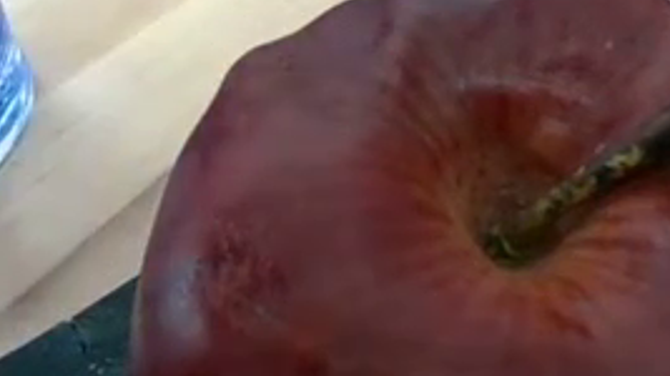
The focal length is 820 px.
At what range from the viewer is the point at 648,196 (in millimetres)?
65

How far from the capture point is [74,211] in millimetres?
155

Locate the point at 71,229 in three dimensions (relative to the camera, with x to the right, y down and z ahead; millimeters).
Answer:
(-48, 7, 153)

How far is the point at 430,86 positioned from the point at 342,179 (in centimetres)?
1.2

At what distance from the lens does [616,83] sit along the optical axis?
0.07 metres

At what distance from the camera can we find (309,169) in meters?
0.07

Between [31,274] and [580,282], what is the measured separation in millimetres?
112

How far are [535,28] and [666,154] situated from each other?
0.055ft

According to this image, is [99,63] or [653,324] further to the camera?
[99,63]

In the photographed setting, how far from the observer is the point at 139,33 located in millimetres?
183

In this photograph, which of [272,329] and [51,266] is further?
[51,266]

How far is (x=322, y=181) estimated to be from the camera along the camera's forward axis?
64 millimetres

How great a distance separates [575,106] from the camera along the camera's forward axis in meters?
0.07

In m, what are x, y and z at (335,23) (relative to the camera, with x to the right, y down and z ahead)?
(0.000, -0.015, 0.075)

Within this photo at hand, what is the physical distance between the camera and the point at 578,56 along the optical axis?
71mm

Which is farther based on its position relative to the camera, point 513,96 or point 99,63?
point 99,63

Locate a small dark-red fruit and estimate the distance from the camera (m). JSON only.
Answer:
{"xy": [513, 309], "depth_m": 0.061}
